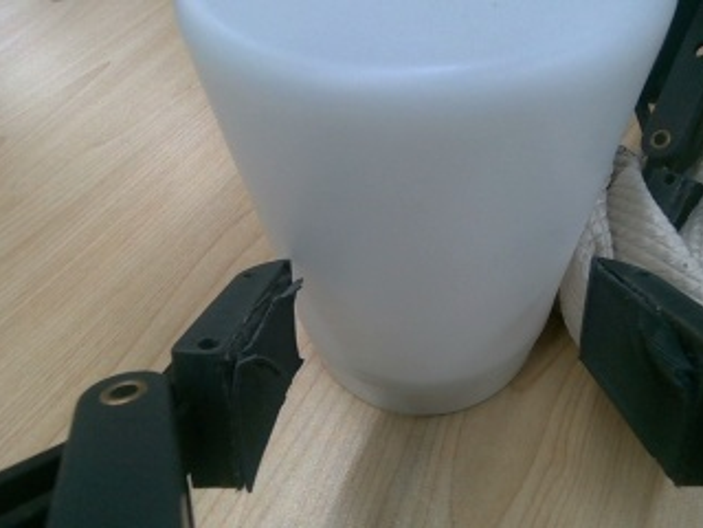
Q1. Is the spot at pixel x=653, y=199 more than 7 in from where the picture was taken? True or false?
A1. false

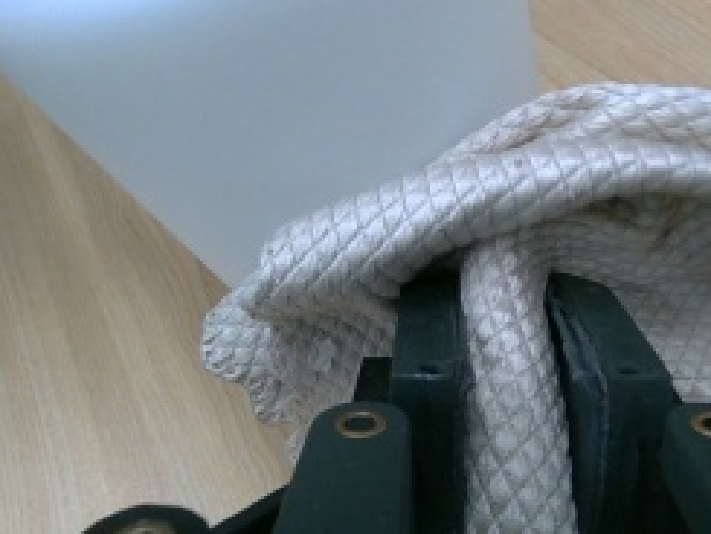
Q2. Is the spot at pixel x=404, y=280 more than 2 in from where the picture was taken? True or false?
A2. true

